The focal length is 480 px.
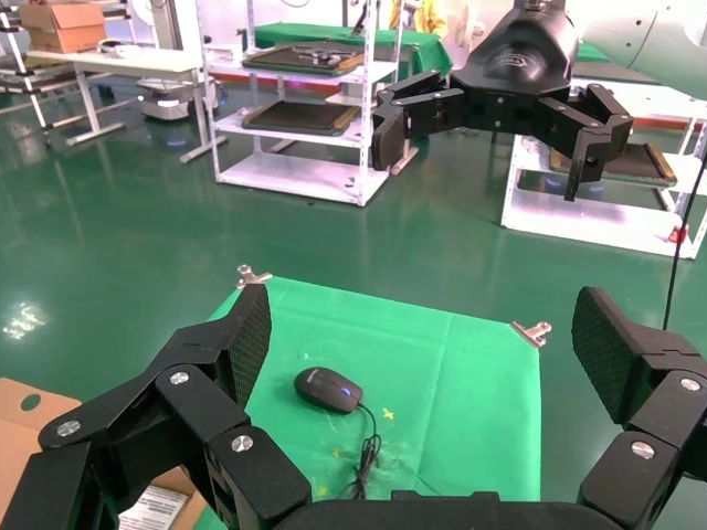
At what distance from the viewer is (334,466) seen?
0.600m

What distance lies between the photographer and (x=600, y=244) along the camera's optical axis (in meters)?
2.299

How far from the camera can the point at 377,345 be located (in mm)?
782

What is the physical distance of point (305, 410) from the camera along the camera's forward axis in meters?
0.674

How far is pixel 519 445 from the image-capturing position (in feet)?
2.022

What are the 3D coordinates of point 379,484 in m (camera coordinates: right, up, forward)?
(0.032, -0.267, 0.579)

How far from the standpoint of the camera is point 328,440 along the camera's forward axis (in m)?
0.632

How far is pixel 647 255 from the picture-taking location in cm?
222.7

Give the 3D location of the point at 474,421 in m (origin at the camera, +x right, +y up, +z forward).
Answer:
(0.168, -0.217, 0.651)

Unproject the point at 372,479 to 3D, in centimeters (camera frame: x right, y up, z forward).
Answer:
(2.5, -26.3, 58.4)

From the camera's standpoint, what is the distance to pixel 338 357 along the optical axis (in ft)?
2.489

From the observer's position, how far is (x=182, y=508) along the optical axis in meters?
0.571
